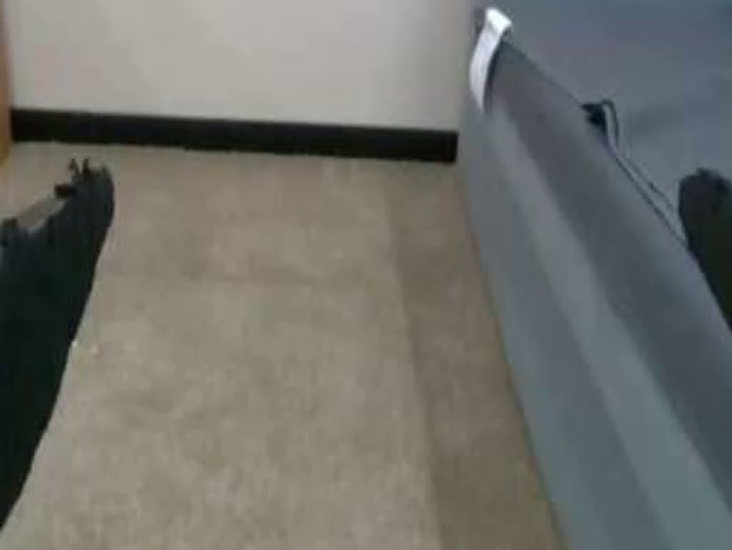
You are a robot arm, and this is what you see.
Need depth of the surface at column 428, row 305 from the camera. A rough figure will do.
About 101cm
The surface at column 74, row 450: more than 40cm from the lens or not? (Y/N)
Y
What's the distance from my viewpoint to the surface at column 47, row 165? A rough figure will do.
About 122cm
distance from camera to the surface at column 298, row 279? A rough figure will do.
About 103cm
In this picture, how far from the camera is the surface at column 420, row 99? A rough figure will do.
About 132cm
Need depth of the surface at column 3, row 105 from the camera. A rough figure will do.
About 121cm
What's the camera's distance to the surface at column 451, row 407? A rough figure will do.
About 86cm
